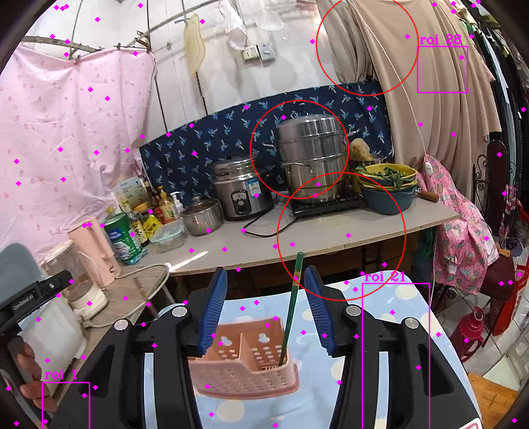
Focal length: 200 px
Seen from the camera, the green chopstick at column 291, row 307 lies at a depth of 23.1 cm.
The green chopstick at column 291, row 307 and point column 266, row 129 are 95.5 cm apart.
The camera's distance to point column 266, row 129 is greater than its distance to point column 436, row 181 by 30.1 cm.
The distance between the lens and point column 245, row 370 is 20.6 cm.
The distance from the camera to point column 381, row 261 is 71.8 cm.
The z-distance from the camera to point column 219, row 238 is 80.2 cm.
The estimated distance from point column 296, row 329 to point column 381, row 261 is 52.8 cm.
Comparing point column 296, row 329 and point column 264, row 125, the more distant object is point column 264, row 125.
